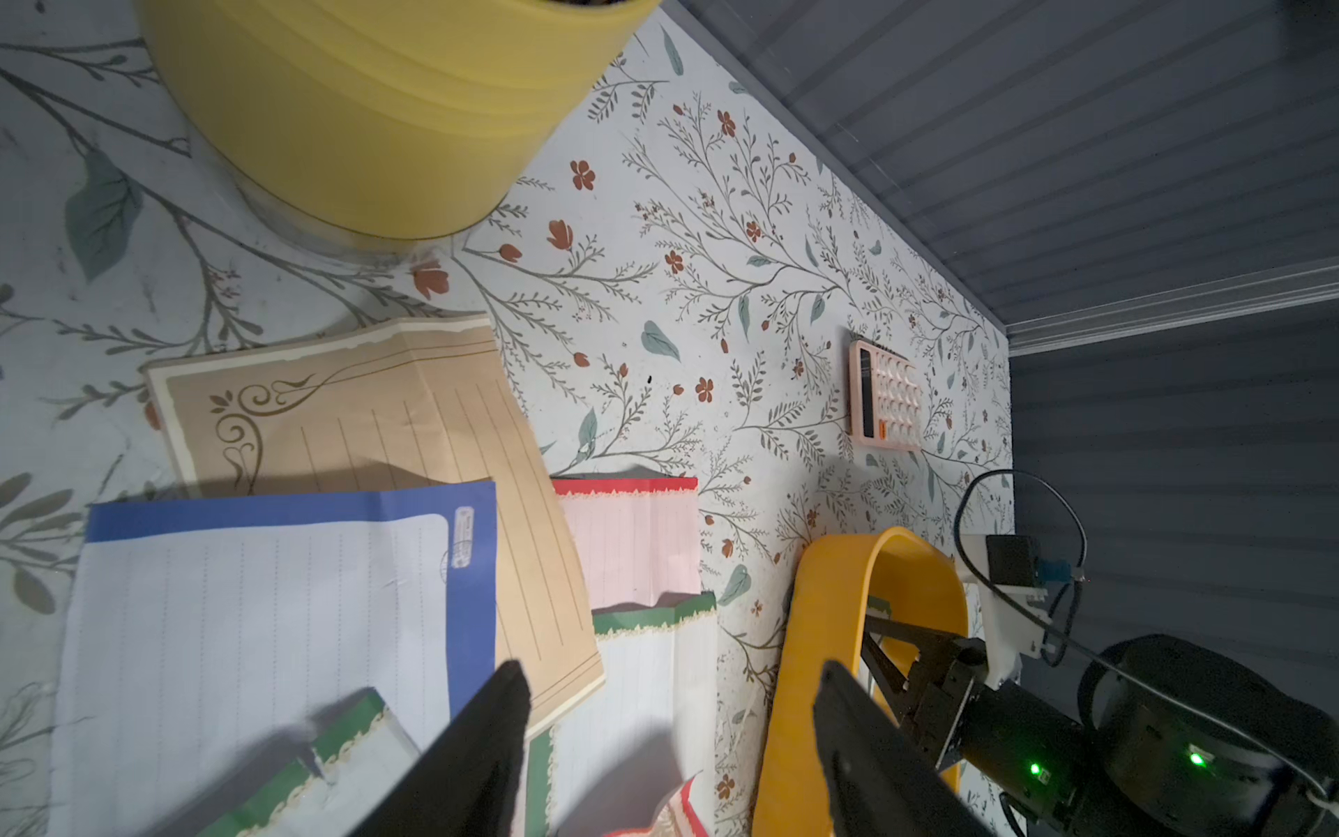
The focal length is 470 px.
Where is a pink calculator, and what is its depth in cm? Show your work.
Location: (886, 381)
Edge pixels: (885, 349), (885, 447)
Size in pixels = 447 - 349 = 98 px
Actual size ≈ 8.7 cm
Depth = focal length · actual size / size in pixels = 470 · 8.7 / 98 = 41.7 cm
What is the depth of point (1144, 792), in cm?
22.3
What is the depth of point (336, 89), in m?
0.098
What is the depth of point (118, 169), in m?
0.156
